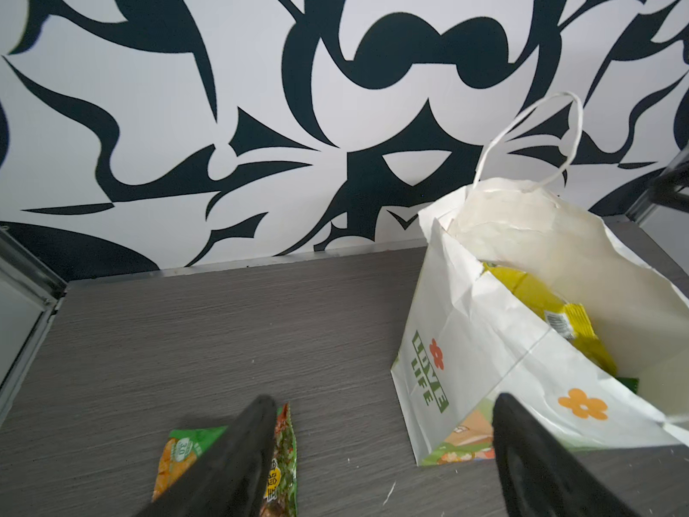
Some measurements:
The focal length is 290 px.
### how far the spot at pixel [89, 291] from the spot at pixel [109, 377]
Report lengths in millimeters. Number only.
149

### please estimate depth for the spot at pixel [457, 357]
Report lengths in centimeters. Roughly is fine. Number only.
23

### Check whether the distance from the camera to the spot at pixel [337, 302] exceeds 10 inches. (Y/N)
Y

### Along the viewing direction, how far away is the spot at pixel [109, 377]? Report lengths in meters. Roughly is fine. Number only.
0.42

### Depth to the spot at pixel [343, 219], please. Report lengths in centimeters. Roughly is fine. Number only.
53

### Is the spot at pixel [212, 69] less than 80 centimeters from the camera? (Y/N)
Y

